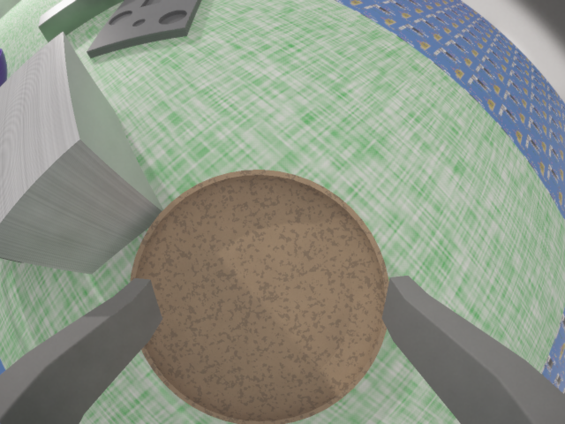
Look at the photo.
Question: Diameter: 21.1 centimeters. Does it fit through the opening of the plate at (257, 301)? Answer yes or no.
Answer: no

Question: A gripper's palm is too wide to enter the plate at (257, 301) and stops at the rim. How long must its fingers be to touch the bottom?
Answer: about 1.5 centimeters

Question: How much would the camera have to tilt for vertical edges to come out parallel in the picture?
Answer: about 73 degrees

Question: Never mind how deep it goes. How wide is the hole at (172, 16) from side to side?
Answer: about 3.6 centimeters

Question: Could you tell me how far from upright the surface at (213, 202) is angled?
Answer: about 59 degrees

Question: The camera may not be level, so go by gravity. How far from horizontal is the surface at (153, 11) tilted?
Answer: about 0 degrees

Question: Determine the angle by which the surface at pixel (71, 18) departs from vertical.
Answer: about 0 degrees

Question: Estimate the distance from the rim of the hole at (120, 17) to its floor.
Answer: about 0.6 centimeters

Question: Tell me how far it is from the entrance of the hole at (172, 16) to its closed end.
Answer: about 0.7 centimeters

